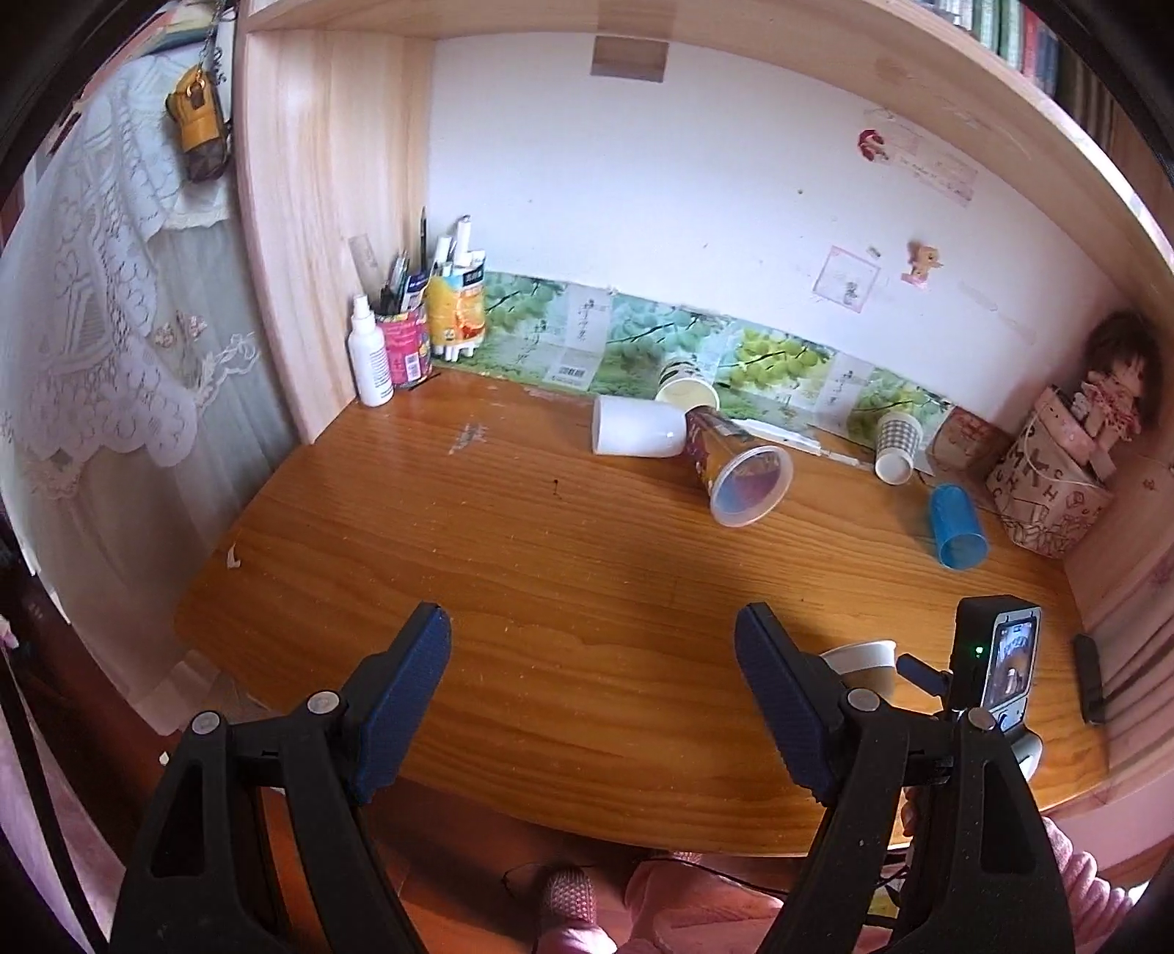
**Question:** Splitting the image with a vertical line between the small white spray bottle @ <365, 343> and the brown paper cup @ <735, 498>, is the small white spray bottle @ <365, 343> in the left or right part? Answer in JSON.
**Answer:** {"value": "left"}

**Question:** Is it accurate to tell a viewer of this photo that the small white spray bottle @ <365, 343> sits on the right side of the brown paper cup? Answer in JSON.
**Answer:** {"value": "no"}

